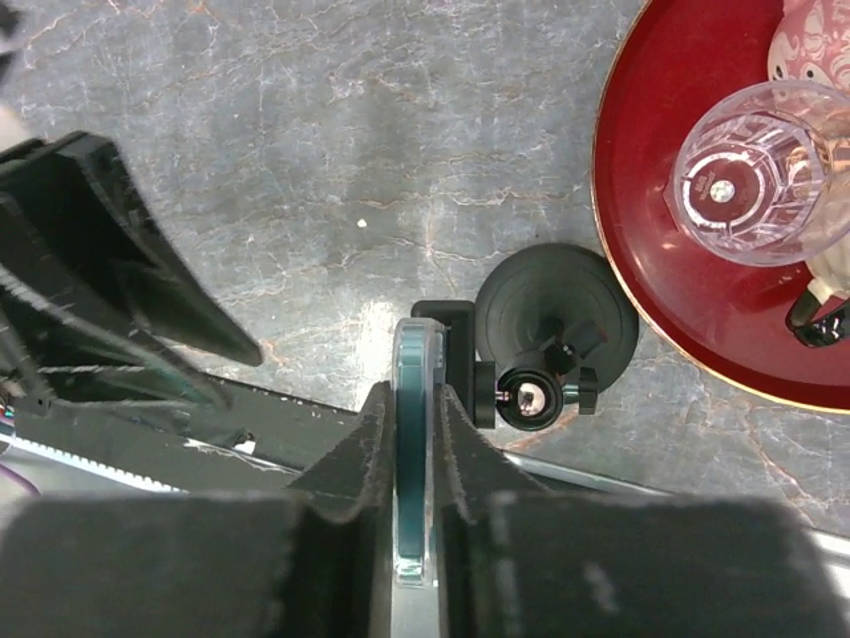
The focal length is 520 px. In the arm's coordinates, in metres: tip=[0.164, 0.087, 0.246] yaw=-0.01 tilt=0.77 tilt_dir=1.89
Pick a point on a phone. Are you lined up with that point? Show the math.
Phone: pixel (416, 452)
Spot straight below the gripper: (463, 350)
Error right in the picture ≈ 0.010 m, after correcting for the viewing angle (in raw pixels, the point is left of the landing spot)
Error up in the picture ≈ -0.005 m
Picture right, in the arm's axes = (cos(yaw), sin(yaw)) = (cos(-0.01), sin(-0.01)) = (1.000, -0.010)
Picture up, in the arm's axes = (-sin(yaw), cos(yaw)) = (0.010, 1.000)
Move = error right × picture right + error up × picture up = 0.010 × (1.000, -0.010) + (-0.005) × (0.010, 1.000) = (0.010, -0.005) m
New position = tip + move = (0.164, 0.087) + (0.010, -0.005) = (0.174, 0.082) m
Length of the move = √(0.010² + (-0.005)²) = 0.011 m
Lined up (within 0.02 m)? 0.011 < 0.02, so yes
